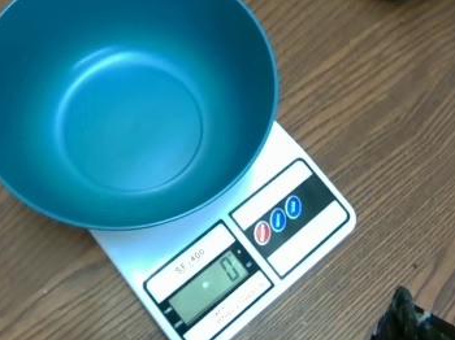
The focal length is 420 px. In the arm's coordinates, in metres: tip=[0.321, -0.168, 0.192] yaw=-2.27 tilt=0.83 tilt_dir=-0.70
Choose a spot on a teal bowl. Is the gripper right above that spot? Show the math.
Teal bowl: at (124, 94)
Going straight down, the gripper lands at: (181, 329)
Offset right in the image: about -0.043 m
Offset up in the image: about 0.155 m
Image right, in the arm's axes = (cos(yaw), sin(yaw)) = (cos(-2.27), sin(-2.27)) = (-0.644, -0.765)
Image up, in the arm's axes = (-sin(yaw), cos(yaw)) = (0.765, -0.644)
Move = offset right * image right + offset up * image up = -0.043 * (-0.644, -0.765) + 0.155 * (0.765, -0.644) = (0.146, -0.067) m
New position = tip + move = (0.321, -0.168) + (0.146, -0.067) = (0.467, -0.235) m
Length of the move = sqrt(0.146^2 + (-0.067)^2) = 0.161 m
Lined up (within 0.02 m)? 0.161 >= 0.02, so no
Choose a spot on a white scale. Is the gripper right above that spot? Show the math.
White scale: at (207, 266)
Going straight down, the gripper lands at: (181, 329)
Offset right in the image: about 0.016 m
Offset up in the image: about 0.038 m
Image right, in the arm's axes = (cos(yaw), sin(yaw)) = (cos(-2.27), sin(-2.27)) = (-0.644, -0.765)
Image up, in the arm's axes = (-sin(yaw), cos(yaw)) = (0.765, -0.644)
Move = offset right * image right + offset up * image up = 0.016 * (-0.644, -0.765) + 0.038 * (0.765, -0.644) = (0.019, -0.037) m
New position = tip + move = (0.321, -0.168) + (0.019, -0.037) = (0.340, -0.205) m
Length of the move = sqrt(0.019^2 + (-0.037)^2) = 0.042 m
Lined up (within 0.02 m)? 0.042 >= 0.02, so no
